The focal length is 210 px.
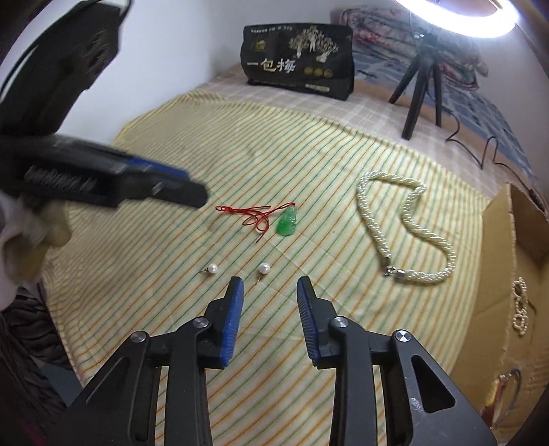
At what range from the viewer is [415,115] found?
240 millimetres

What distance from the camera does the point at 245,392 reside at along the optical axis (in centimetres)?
12.0

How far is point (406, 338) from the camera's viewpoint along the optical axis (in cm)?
6.1

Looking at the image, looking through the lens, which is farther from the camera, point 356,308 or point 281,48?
point 281,48

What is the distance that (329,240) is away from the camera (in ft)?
0.583

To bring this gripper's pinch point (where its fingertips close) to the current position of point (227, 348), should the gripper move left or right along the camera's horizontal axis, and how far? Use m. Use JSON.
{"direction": "left", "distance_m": 0.017}

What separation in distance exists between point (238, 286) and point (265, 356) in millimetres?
71

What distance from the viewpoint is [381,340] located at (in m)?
0.068

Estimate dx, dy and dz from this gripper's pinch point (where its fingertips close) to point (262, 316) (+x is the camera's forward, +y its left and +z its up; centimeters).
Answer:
(2.2, 0.7, -3.1)

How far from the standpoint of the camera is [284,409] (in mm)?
110

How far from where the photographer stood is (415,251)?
0.529 feet

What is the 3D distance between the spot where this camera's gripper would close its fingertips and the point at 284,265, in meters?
0.043

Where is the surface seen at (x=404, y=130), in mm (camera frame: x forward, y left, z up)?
(262, -214, 155)

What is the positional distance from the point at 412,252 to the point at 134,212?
307 mm

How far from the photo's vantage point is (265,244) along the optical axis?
18.3 centimetres

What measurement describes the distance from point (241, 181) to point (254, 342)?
0.163 meters

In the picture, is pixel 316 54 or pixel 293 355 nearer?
pixel 293 355

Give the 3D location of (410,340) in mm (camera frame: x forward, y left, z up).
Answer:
(59, -54, -43)

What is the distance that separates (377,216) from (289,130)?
0.554 feet

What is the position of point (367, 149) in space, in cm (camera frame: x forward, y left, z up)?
(23.8, -12.5, 10.1)

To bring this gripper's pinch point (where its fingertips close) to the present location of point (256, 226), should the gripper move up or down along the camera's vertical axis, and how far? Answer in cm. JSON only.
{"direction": "up", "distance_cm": 3.8}

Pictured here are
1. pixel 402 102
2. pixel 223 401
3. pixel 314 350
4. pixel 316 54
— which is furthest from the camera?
pixel 402 102

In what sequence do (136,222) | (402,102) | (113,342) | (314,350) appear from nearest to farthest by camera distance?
(314,350)
(113,342)
(136,222)
(402,102)

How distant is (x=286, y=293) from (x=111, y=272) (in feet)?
0.628

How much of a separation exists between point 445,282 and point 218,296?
0.204 metres

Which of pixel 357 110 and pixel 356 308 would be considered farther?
pixel 357 110

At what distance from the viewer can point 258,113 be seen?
0.302m
